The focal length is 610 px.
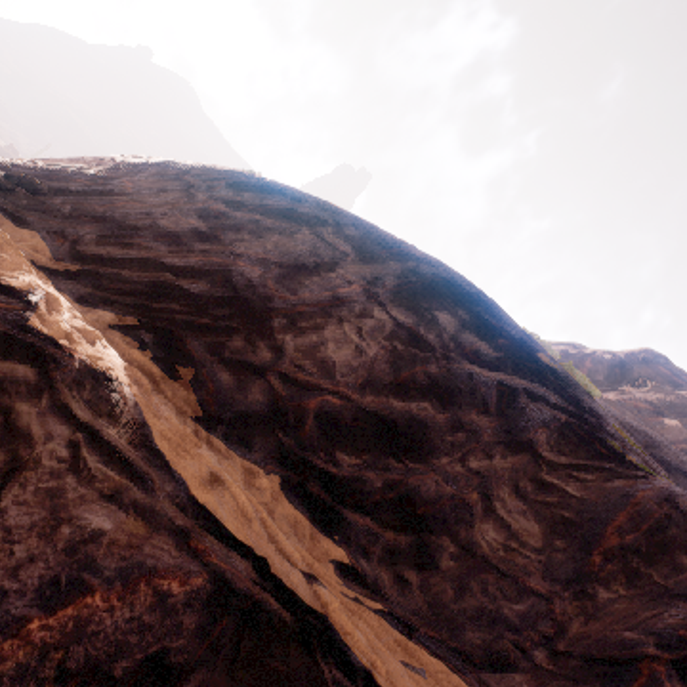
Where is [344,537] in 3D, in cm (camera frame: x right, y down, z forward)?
(-1, 94, 322)

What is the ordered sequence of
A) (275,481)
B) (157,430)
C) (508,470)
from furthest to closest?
(508,470) > (275,481) > (157,430)

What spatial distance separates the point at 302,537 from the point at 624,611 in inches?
68.5

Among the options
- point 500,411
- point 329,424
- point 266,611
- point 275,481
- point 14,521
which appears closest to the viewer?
point 14,521

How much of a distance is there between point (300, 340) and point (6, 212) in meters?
2.48

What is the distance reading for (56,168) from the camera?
5668mm

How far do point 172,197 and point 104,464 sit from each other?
14.3ft

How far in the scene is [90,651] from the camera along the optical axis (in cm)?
149

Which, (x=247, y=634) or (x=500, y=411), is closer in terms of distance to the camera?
(x=247, y=634)

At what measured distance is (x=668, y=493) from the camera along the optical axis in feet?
14.1

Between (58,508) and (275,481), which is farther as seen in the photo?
(275,481)

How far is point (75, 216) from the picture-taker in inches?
193

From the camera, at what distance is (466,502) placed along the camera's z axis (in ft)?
12.8

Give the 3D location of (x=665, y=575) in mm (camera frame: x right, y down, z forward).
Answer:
(1777, 1255, 3752)

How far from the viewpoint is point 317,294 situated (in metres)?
4.96

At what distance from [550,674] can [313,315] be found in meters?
2.59

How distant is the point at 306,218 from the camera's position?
608cm

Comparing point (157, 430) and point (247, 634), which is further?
point (157, 430)

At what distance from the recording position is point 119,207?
523cm

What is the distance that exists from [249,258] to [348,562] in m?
2.86

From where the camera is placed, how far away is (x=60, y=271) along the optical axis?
4.04 metres

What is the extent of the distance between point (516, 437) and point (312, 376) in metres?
1.54

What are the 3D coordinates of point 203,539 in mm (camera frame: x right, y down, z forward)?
(-414, 556, 1853)
